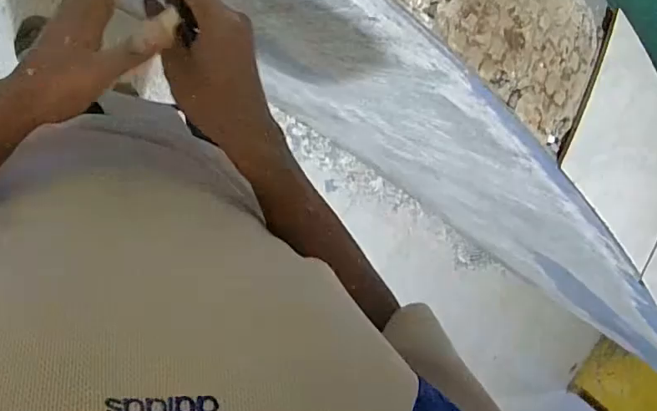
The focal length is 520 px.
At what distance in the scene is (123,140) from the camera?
40.7 cm

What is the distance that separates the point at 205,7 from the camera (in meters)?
0.33

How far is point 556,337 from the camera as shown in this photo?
2.54 m

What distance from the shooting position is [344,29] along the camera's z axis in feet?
1.52
